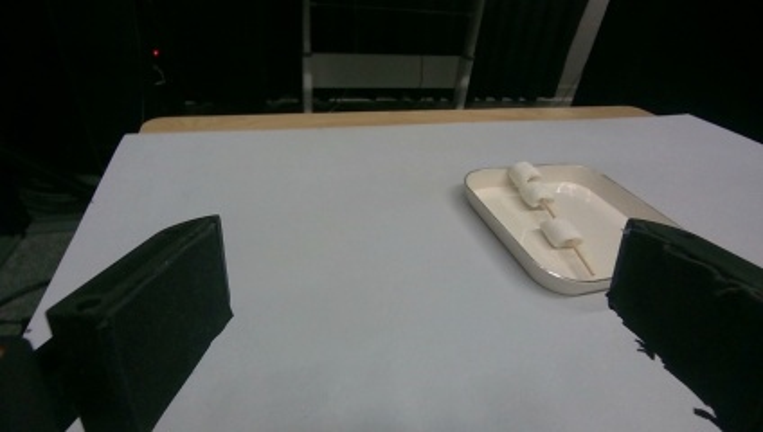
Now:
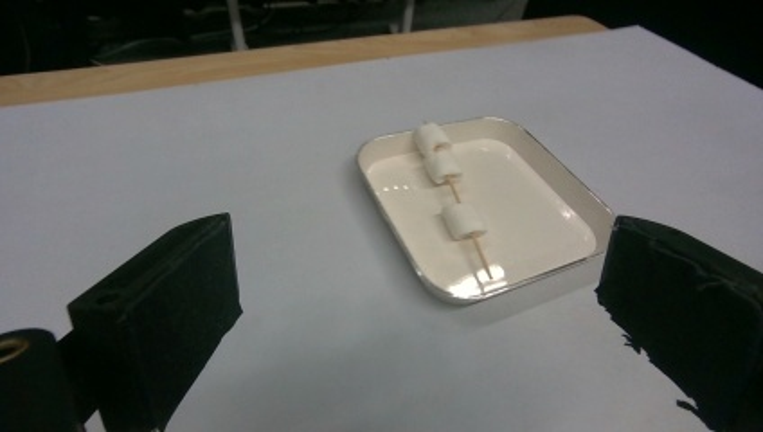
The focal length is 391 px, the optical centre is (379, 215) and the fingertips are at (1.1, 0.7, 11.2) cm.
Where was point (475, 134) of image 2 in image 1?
[559, 177]
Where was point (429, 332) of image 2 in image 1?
[542, 312]
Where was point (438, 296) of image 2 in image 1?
[547, 285]
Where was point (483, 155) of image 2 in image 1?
[567, 194]
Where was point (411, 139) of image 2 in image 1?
[506, 175]
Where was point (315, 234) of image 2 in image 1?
[434, 234]
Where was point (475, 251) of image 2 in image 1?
[576, 257]
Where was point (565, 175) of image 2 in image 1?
[647, 208]
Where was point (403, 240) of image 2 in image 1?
[515, 239]
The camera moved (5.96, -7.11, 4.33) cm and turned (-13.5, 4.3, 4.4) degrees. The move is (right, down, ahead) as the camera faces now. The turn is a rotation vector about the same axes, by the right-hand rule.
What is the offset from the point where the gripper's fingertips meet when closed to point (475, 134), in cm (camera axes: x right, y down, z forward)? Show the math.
Match in image 1: (559, 177)
Lens distortion: small
Corrected for the turn = (559, 177) rotated by (13.5, -4.3, -4.4) degrees = (526, 70)
Parallax in y = 70 - 134 = -64 px
Pixels from centre = 70 - 215 = -145 px
Depth = (focal length × move down - pixels from centre × move ahead) / parallax = (391 × (-7.11) - (-145) × 4.33) / (-64) = (-2780.01 - (-627.85)) / (-64) = -2152.16 / (-64) = 33.6 cm
Right of the camera = (x - centre x) × depth / focal length = (475 - 379) × 33.6 / 391 = 8.2 cm
Down from the camera = (y - centre y) × depth / focal length = (134 - 215) × 33.6 / 391 = -7.0 cm
Offset = (right, down, depth) - fingertips = (8.2, -7.0, 33.6) - (1.1, 0.7, 11.2) = (7.1, -7.7, 22.4) cm
If I closed now, would that point be between the fingertips? no
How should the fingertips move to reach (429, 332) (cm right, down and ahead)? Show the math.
Match in image 1: (542, 312)
Lens distortion: small
Corrected for the turn = (542, 312) rotated by (13.5, -4.3, -4.4) degrees = (508, 206)
Parallax in y = 206 - 332 = -126 px
Pixels from centre = 206 - 215 = -9 px
Depth = (focal length × move down - pixels from centre × move ahead) / parallax = (391 × (-7.11) - (-9) × 4.33) / (-126) = (-2780.01 - (-38.97)) / (-126) = -2741.04 / (-126) = 21.8 cm
Right of the camera = (x - centre x) × depth / focal length = (429 - 379) × 21.8 / 391 = 2.8 cm
Down from the camera = (y - centre y) × depth / focal length = (332 - 215) × 21.8 / 391 = 6.5 cm
Offset = (right, down, depth) - fingertips = (2.8, 6.5, 21.8) - (1.1, 0.7, 11.2) = (1.7, 5.8, 10.6) cm
If I closed now, would that point be between the fingertips? no
